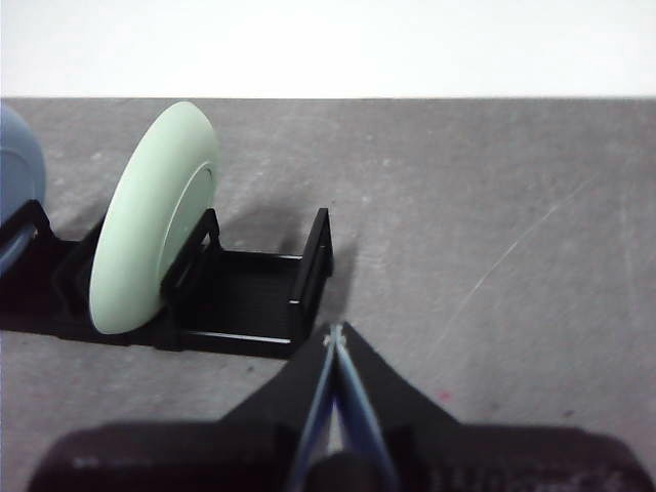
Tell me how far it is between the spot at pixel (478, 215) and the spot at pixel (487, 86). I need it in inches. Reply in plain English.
About 12.5 in, straight-line.
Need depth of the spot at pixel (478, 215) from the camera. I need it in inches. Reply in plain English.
Approximately 20.6 in.
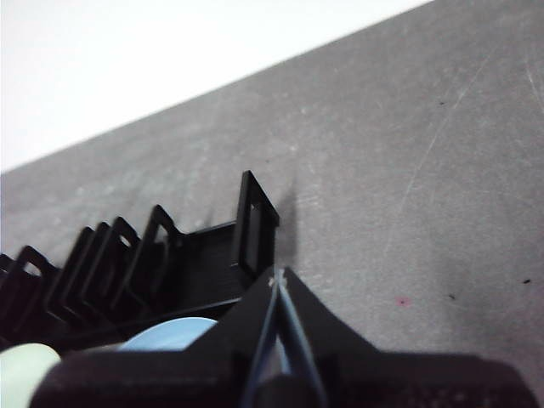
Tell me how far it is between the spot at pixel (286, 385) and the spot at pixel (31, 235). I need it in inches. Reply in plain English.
About 27.8 in, straight-line.
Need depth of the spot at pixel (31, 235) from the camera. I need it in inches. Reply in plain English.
Approximately 25.4 in.
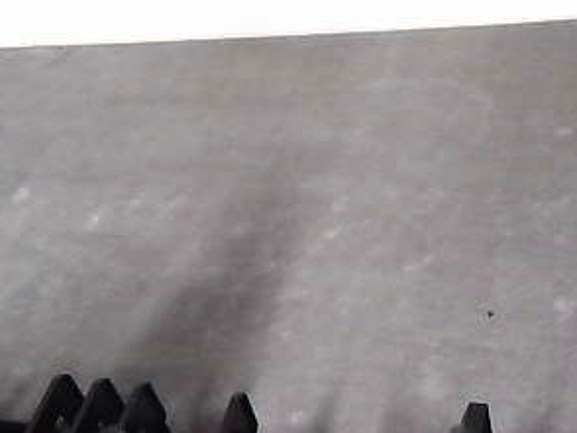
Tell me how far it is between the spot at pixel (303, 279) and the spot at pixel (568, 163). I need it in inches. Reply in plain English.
About 7.3 in, straight-line.
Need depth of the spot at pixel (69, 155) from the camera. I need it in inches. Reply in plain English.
Approximately 27.9 in.
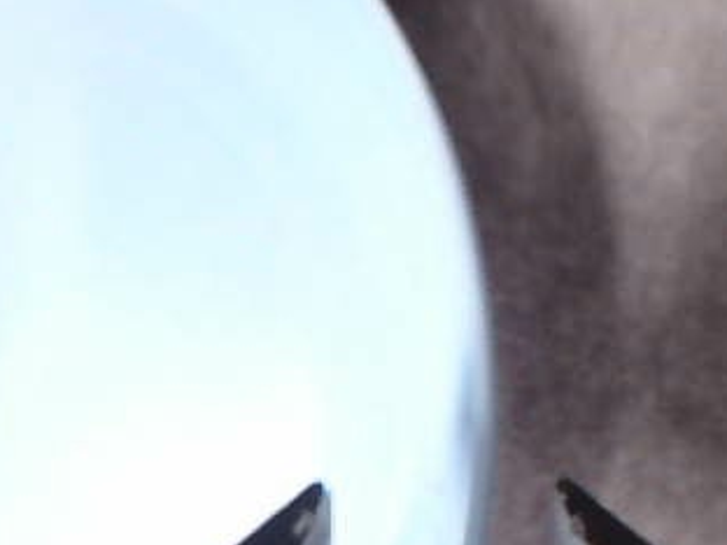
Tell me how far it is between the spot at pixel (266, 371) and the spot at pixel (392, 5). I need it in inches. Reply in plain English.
About 2.6 in, straight-line.
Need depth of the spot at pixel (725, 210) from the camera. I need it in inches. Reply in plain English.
Approximately 5.9 in.
